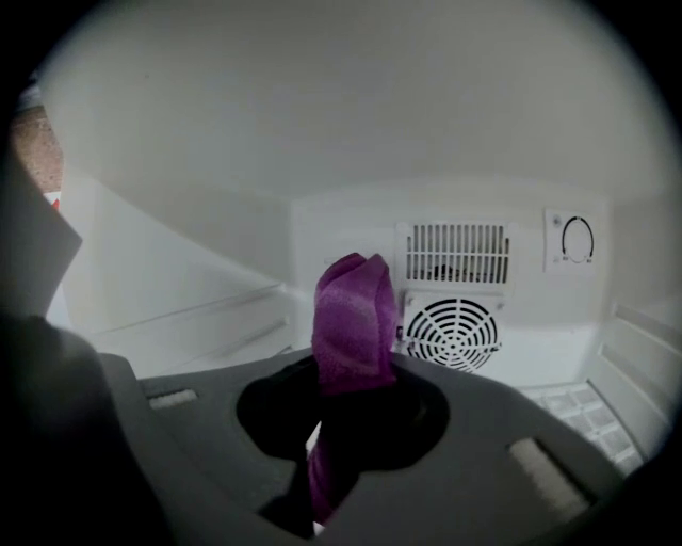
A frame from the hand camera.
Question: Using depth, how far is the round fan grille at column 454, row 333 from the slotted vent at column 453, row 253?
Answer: roughly 6.3 centimeters

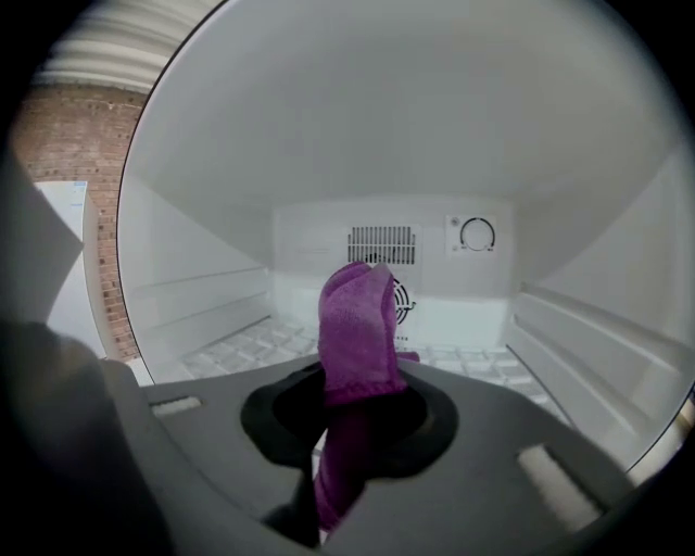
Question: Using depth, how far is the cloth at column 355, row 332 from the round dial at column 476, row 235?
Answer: roughly 15.9 centimeters

